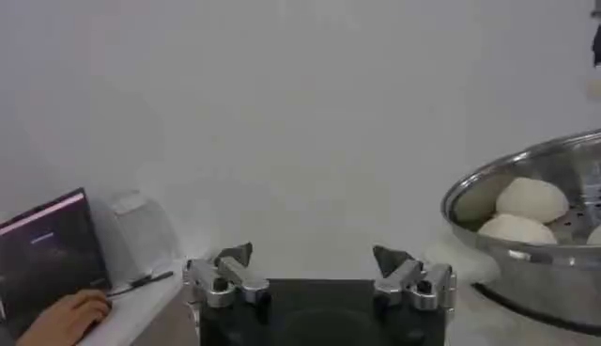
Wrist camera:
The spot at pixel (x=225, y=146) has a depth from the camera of 0.714 metres.
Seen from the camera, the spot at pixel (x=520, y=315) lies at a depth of 0.266 metres.
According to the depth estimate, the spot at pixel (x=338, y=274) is 0.728 metres from the camera.
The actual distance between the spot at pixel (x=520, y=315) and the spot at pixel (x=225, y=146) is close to 0.603 metres.
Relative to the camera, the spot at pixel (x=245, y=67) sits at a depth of 0.671 metres.
